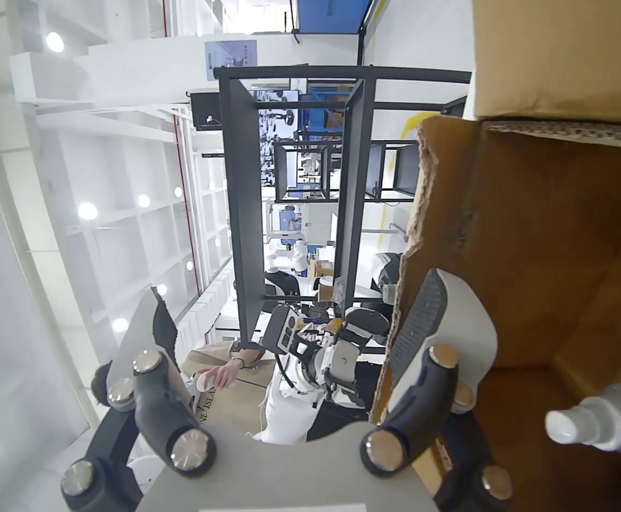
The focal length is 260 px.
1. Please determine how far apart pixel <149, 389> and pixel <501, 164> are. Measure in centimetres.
22.9
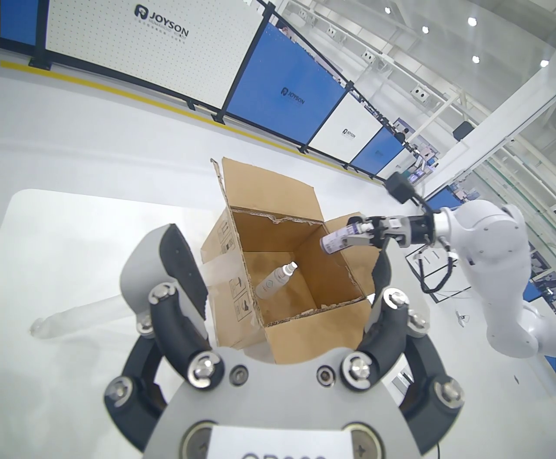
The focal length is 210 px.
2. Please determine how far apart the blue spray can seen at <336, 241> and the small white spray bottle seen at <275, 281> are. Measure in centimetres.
16.0
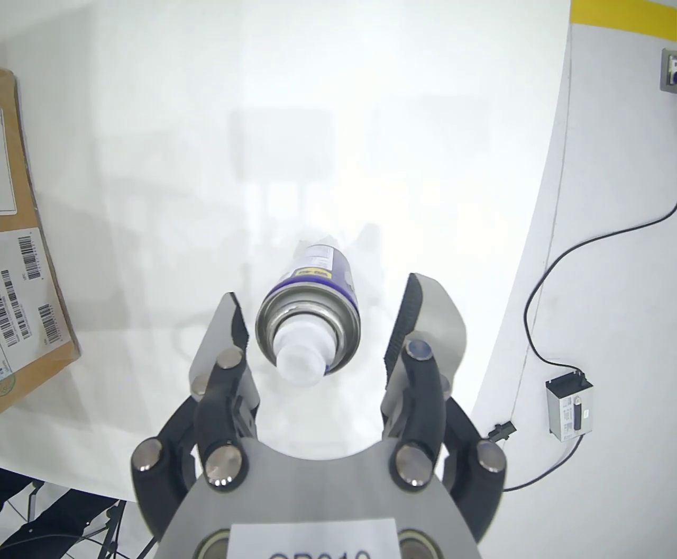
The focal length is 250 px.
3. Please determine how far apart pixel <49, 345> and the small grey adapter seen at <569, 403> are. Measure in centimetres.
122.7
